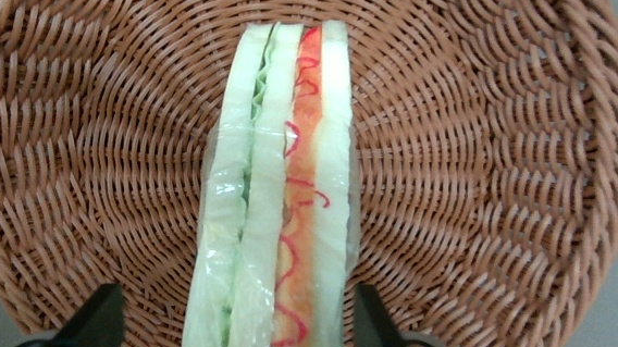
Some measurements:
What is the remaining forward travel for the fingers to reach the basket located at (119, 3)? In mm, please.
63 millimeters
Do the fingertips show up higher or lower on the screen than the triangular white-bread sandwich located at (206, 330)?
higher
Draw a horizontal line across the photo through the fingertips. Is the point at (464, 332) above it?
no
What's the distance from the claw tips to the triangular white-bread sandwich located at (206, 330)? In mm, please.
41 millimeters
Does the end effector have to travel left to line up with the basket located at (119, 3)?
yes
